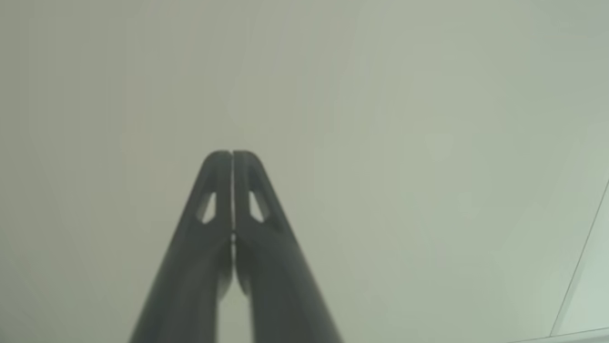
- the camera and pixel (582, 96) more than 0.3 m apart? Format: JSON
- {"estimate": true}
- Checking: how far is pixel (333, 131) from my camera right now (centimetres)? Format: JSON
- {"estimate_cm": 68.8}
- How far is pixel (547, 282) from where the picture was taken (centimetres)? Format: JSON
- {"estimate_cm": 95.1}
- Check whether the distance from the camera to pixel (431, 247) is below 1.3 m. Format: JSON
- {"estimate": true}
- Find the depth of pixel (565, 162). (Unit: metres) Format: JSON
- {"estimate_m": 0.806}
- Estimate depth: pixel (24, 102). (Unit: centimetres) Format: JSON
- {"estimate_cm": 56.1}
